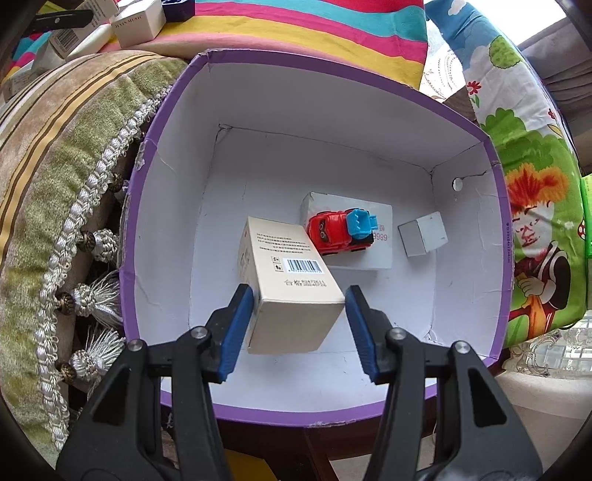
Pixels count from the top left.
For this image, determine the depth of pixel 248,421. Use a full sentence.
From the viewpoint of this photo, pixel 248,421 is 0.091 m away.
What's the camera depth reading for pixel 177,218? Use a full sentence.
Pixel 177,218 has a depth from the camera of 0.163 m.
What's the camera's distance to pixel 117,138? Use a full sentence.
The camera sees pixel 117,138 at a depth of 0.088 m.
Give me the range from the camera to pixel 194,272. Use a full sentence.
The z-distance from the camera to pixel 194,272 is 0.202 m.
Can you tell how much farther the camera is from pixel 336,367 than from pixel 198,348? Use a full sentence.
The additional distance from the camera to pixel 336,367, beyond pixel 198,348, is 0.121 m.
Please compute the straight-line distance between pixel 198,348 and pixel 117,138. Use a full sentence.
The distance of pixel 198,348 from pixel 117,138 is about 0.114 m.
